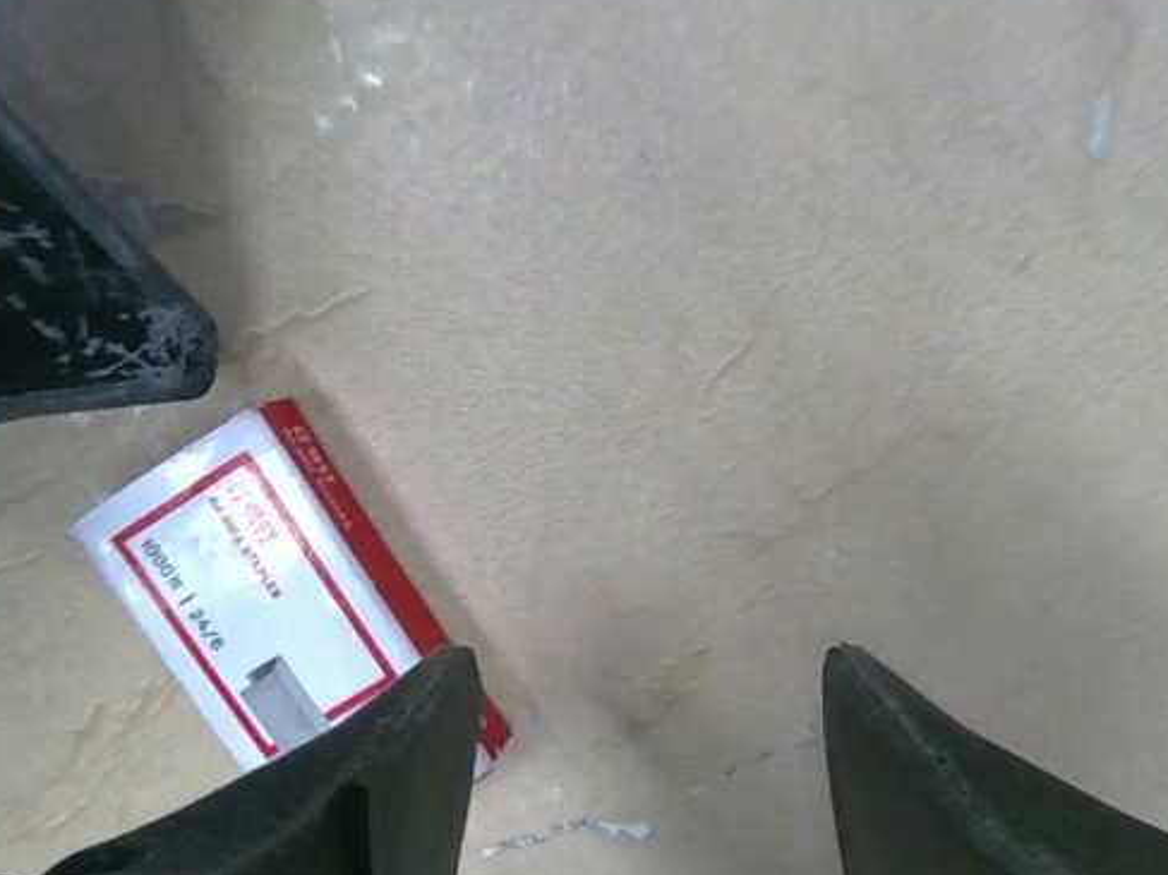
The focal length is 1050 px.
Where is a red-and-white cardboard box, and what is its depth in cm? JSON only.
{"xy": [255, 576], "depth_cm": 17.6}
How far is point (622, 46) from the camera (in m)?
0.161
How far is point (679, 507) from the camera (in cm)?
17.5
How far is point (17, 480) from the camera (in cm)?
17.7
